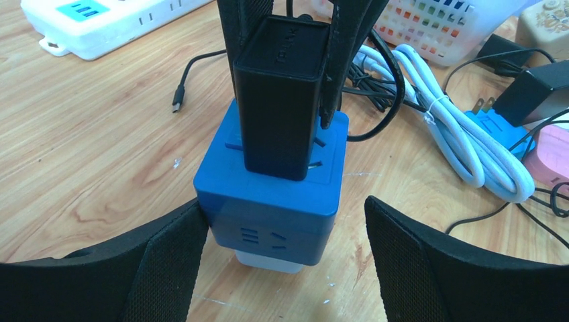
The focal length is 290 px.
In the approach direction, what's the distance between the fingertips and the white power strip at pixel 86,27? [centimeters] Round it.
17cm
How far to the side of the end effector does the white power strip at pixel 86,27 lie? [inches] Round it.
7in to the left
